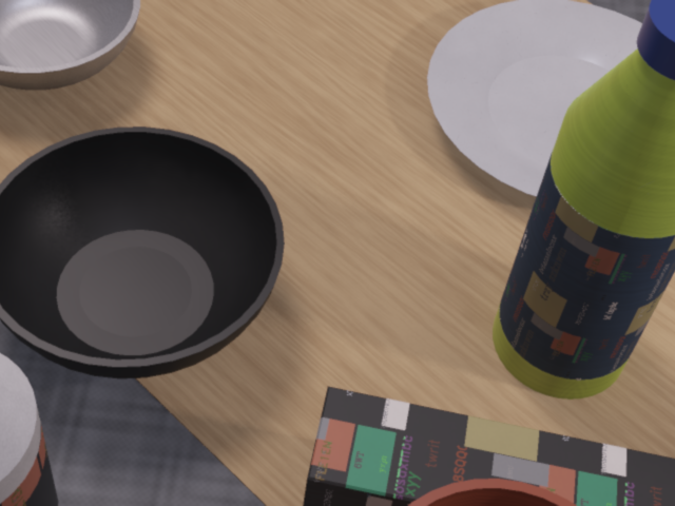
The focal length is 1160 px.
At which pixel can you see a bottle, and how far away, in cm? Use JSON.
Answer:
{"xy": [620, 201], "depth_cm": 37.6}

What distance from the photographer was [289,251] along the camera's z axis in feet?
1.65

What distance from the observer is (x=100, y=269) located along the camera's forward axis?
0.48 meters

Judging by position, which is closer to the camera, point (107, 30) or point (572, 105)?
point (572, 105)

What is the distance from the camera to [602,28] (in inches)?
23.38

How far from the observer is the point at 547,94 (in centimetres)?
57.2

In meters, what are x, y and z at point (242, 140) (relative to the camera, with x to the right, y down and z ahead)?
(-0.045, -0.052, 0.540)

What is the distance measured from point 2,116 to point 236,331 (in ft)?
0.60

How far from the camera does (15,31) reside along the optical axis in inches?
22.28

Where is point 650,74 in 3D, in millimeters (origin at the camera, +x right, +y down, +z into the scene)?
(96, -55, 356)

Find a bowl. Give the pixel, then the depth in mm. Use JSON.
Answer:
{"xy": [34, 38], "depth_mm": 564}

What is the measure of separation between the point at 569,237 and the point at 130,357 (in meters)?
0.18

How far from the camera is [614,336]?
434mm

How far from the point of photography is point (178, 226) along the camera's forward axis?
496mm

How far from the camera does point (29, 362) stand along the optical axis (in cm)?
45.8

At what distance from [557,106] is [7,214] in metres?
0.27

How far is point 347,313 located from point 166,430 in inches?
3.60
